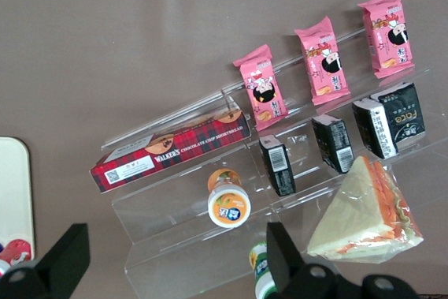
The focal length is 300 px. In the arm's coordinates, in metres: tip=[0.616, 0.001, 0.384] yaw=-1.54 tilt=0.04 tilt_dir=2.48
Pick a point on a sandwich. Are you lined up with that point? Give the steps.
Sandwich: pixel (366, 226)
Spot straight below the gripper: (199, 126)
Error right in the picture ≈ 0.179 m
Error up in the picture ≈ -0.088 m
Picture right, in the arm's axes = (cos(yaw), sin(yaw)) = (cos(-1.54), sin(-1.54)) = (0.031, -1.000)
Picture up, in the arm's axes = (-sin(yaw), cos(yaw)) = (1.000, 0.031)
Move = error right × picture right + error up × picture up = 0.179 × (0.031, -1.000) + (-0.088) × (1.000, 0.031) = (-0.082, -0.182) m
New position = tip + move = (0.616, 0.001) + (-0.082, -0.182) = (0.534, -0.181) m
Length of the move = √((-0.082)² + (-0.182)²) = 0.200 m
Lined up (within 0.02 m)? 0.200 ≥ 0.02, so no
